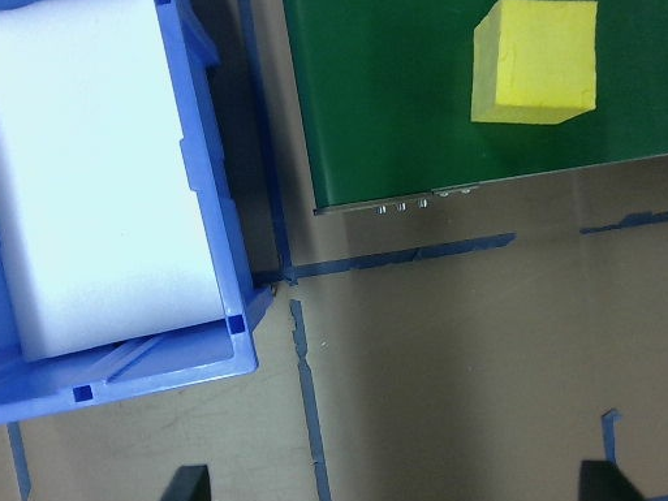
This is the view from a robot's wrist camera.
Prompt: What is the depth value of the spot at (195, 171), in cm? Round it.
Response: The depth is 35 centimeters.

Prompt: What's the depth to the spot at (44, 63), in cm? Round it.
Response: The depth is 44 centimeters.

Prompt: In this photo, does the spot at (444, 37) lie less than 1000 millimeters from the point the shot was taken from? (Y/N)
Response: Y.

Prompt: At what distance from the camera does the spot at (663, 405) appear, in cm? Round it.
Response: 50 centimeters, roughly.

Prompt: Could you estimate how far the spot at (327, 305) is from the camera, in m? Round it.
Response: Close to 0.49 meters.

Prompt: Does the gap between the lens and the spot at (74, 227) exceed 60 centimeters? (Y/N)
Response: N.

